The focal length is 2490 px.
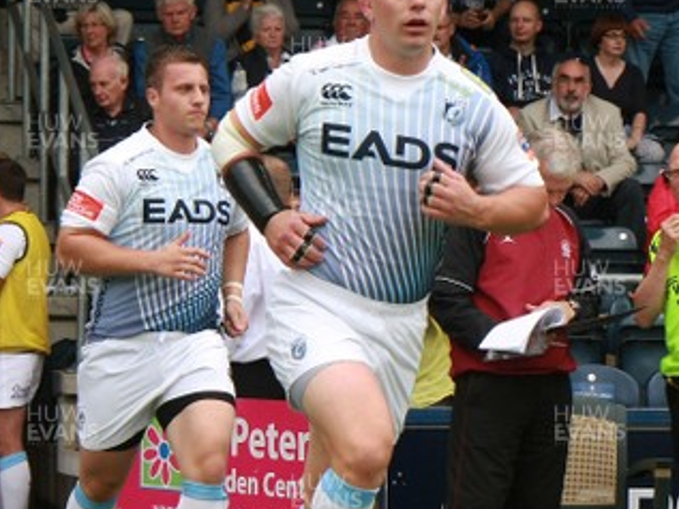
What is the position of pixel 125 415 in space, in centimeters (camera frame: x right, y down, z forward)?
(-81, 61, 942)

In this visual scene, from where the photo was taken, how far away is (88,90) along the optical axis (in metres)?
16.2

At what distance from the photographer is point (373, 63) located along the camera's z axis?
7839 mm

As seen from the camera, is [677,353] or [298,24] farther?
[298,24]

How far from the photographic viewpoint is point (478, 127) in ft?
25.7

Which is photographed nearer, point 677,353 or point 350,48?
point 350,48

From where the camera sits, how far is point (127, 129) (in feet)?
50.6

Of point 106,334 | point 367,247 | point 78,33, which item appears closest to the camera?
point 367,247

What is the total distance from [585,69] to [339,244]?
825 cm

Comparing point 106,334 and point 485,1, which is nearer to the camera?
point 106,334

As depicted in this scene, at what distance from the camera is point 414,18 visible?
304 inches

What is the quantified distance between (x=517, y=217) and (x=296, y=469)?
4.47 m

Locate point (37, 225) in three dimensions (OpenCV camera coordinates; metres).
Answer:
(-1.76, -0.17, 14.51)

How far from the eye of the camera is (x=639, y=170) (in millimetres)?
16331

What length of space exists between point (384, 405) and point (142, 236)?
2.35m

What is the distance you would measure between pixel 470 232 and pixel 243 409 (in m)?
2.37

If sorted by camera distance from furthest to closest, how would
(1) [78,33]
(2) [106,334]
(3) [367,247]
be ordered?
(1) [78,33]
(2) [106,334]
(3) [367,247]

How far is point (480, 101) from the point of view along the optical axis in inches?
310

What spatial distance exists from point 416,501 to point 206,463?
194cm

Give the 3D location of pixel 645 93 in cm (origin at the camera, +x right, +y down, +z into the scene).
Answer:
(209, -110, 1708)

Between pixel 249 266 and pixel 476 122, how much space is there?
3.99 m

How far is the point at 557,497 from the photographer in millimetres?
10444

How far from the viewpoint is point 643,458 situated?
1125 cm
